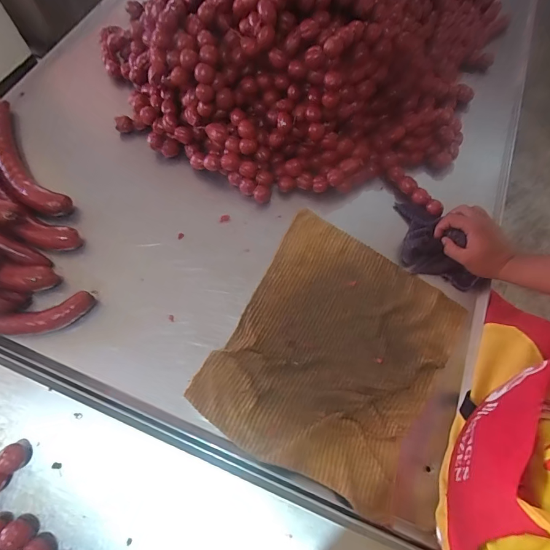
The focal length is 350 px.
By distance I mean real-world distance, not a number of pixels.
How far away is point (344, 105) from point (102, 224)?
1.738 ft

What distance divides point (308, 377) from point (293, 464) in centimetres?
12.5

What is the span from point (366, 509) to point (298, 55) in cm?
75.7

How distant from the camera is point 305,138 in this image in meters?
0.701

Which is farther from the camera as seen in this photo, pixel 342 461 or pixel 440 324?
pixel 440 324

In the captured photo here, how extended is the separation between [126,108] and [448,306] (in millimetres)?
821

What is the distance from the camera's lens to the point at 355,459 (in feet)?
1.790

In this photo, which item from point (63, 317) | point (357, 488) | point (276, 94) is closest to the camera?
point (357, 488)

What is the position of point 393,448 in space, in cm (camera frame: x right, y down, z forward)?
(18.2, 26.5, 55.3)

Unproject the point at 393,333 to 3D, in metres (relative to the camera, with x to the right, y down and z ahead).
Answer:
(0.207, 0.101, 0.619)

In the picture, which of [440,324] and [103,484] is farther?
[440,324]

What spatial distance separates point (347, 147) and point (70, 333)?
616 millimetres

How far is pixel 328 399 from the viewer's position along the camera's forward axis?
57.4 centimetres

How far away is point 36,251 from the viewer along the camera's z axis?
653 mm

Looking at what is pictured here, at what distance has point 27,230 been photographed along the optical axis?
2.152 feet

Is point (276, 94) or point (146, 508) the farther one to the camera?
point (276, 94)

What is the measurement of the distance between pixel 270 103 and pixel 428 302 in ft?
1.647

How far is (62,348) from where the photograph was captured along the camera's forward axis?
613 mm

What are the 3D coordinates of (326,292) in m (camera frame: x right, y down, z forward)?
(0.095, 0.031, 0.650)

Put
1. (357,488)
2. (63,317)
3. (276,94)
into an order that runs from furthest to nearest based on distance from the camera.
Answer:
(276,94), (63,317), (357,488)

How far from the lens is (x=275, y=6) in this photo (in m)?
0.633

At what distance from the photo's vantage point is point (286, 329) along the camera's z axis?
24.37 inches

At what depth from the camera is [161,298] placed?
0.645m
